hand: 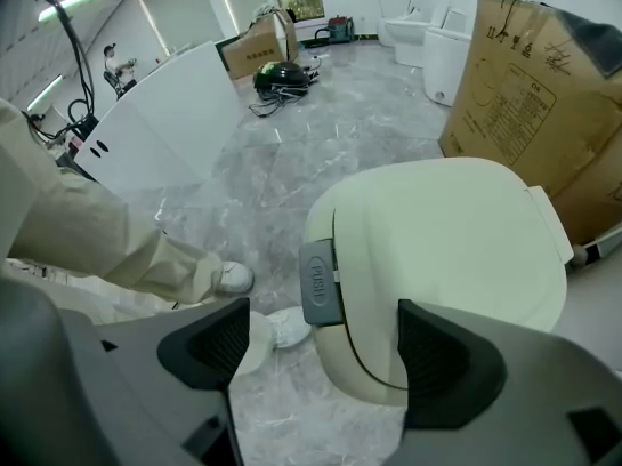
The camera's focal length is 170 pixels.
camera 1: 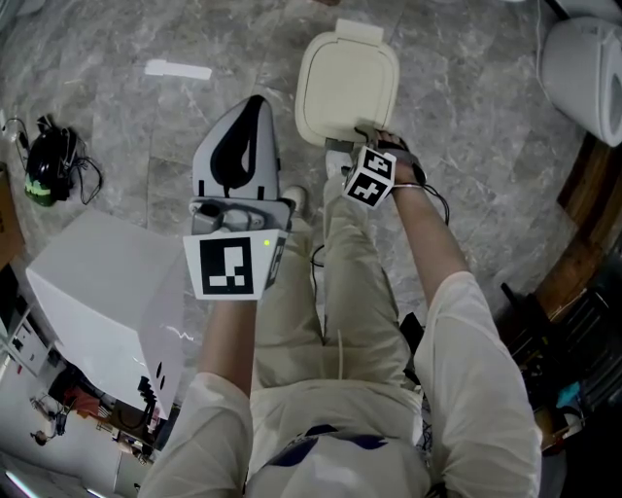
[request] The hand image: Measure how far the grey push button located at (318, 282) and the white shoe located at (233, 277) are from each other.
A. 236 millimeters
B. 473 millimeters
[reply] B
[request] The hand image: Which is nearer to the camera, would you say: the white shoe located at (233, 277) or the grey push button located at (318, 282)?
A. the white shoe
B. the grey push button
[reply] B
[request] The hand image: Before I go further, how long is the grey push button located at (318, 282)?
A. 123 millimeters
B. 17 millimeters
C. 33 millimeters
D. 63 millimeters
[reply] D
